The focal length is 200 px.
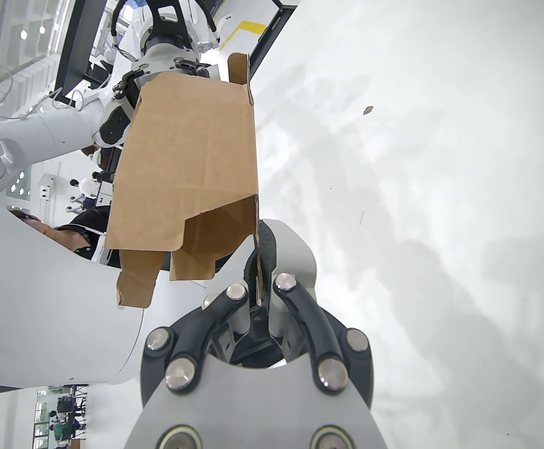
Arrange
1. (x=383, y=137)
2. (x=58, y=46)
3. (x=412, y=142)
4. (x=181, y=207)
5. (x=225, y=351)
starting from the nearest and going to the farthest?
(x=225, y=351) < (x=181, y=207) < (x=412, y=142) < (x=383, y=137) < (x=58, y=46)

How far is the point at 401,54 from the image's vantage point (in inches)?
9.99

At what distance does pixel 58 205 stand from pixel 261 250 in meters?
4.63

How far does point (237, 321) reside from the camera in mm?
79

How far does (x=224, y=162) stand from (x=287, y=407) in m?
0.11

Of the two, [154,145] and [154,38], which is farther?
[154,38]

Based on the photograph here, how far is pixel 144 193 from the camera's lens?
0.11 m

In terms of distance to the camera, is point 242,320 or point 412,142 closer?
point 242,320

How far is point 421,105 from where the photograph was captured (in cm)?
22.6

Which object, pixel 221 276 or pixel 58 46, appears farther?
pixel 58 46

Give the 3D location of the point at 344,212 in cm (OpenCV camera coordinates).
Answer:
(11.4, -1.9, 27.6)

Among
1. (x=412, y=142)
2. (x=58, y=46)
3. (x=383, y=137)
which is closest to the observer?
(x=412, y=142)

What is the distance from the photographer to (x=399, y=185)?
0.23 meters

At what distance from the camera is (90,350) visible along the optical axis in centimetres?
30.9

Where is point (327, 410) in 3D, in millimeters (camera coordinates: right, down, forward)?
(18, 46, 51)

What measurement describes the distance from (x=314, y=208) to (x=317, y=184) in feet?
0.13

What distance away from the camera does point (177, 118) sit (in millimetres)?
128

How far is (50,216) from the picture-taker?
10.882 feet

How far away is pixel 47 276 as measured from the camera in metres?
0.29

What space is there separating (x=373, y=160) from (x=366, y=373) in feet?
0.87

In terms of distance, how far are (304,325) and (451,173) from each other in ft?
0.77

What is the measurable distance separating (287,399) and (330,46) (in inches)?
19.98

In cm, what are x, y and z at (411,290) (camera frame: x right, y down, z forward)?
(15.3, 6.4, 20.2)
